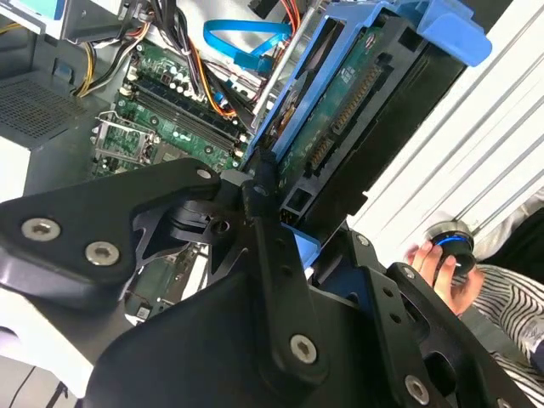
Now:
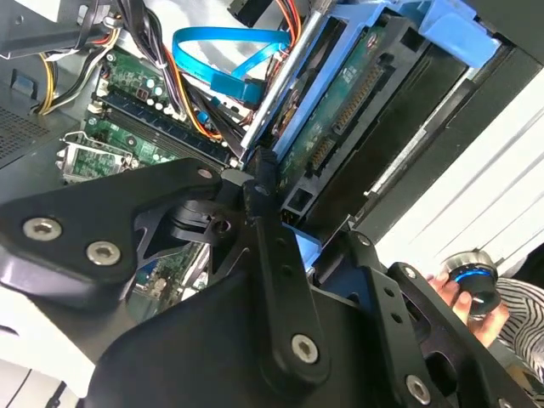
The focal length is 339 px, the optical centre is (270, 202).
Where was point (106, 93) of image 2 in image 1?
[136, 77]
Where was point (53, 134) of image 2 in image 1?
[90, 113]
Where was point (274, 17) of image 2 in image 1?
[279, 12]
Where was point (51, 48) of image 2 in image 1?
[101, 37]
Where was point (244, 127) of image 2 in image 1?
[253, 106]
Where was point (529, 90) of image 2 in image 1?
[493, 77]
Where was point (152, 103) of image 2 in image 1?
[174, 86]
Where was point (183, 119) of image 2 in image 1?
[200, 100]
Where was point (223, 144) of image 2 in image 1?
[234, 122]
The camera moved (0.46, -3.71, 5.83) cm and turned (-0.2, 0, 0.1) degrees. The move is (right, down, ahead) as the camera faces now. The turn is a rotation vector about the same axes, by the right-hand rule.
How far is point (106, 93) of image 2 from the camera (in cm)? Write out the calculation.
In image 1: (136, 77)
Lens distortion: small
Without the rotation = (136, 77) rotated by (0.2, 0, -0.1) degrees = (136, 76)
Shift in x = 136 − 106 = 30 px
Pixels from centre = 136 − 270 = -134 px
Depth = (focal length × move right − pixels from centre × move ahead) ÷ shift = (339 × 0.46 − (-134) × 5.83) ÷ 30 = (155.94 − (-781.22)) ÷ 30 = 937.16 ÷ 30 = 31.2 cm
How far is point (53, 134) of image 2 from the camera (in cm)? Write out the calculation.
In image 1: (90, 113)
Lens distortion: small
Without the rotation = (90, 113) rotated by (0.2, 0, -0.1) degrees = (90, 112)
Shift in x = 90 − 53 = 37 px
Pixels from centre = 90 − 270 = -180 px
Depth = (focal length × move right − pixels from centre × move ahead) ÷ shift = (339 × 0.46 − (-180) × 5.83) ÷ 37 = (155.94 − (-1049.4)) ÷ 37 = 1205.34 ÷ 37 = 32.6 cm
